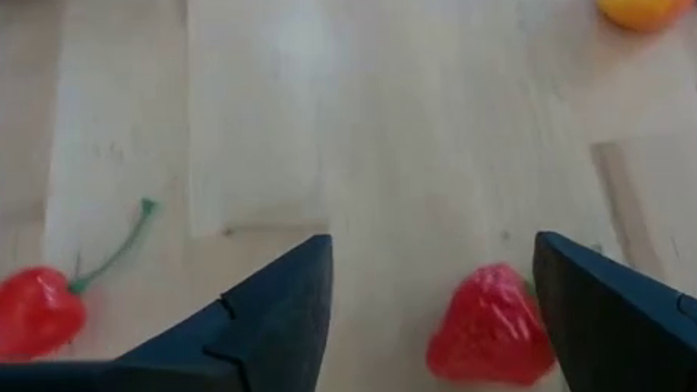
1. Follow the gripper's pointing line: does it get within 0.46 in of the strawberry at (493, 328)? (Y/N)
N.
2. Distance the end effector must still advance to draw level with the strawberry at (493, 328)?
6 mm from the fingertips.
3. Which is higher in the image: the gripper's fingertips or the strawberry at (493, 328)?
The gripper's fingertips are higher in the image.
